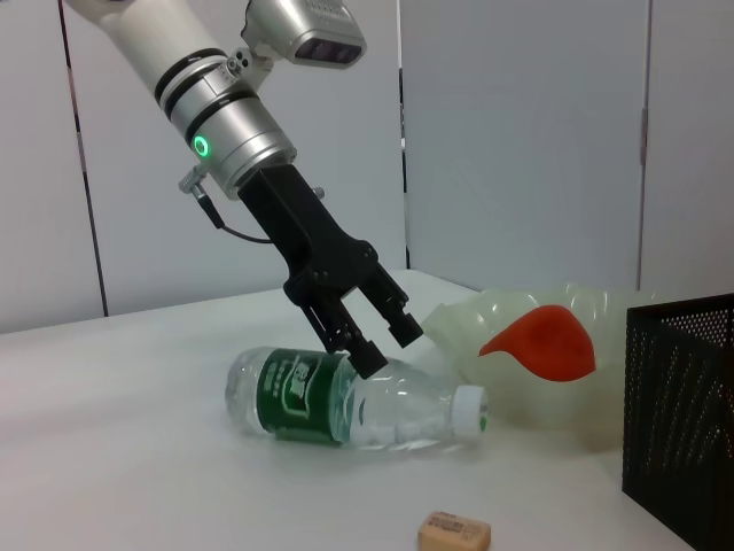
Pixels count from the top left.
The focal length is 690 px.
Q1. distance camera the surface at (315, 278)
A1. ~42 cm.

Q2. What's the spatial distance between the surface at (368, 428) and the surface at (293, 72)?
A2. ~55 cm.

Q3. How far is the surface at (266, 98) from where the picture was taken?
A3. ~87 cm.

